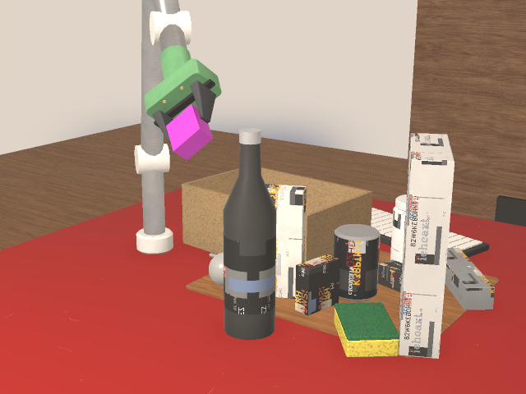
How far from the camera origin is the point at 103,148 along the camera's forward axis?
639.8 cm

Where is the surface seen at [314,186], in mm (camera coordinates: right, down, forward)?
(101, -20, 1503)

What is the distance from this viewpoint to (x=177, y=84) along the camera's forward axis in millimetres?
1078

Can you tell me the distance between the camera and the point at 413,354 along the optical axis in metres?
1.062

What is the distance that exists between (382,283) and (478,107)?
2878 millimetres

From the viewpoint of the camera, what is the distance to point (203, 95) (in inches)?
41.97

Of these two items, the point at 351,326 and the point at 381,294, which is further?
the point at 381,294

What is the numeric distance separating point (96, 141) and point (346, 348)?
229.71 inches

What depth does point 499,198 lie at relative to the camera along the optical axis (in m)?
3.869

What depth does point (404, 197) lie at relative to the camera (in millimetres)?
1376

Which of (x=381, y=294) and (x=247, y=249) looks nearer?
(x=247, y=249)

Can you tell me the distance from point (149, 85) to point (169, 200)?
1.635ft

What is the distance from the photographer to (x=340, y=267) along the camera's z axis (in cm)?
123.2

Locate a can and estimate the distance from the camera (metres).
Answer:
(357, 261), 1.216 metres

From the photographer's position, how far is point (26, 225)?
4.462 meters

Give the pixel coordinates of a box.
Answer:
(468, 282)

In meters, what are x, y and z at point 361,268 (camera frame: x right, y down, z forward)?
(0.156, 0.113, 1.219)

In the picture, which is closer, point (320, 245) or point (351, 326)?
point (351, 326)

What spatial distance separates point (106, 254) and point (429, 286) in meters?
0.660
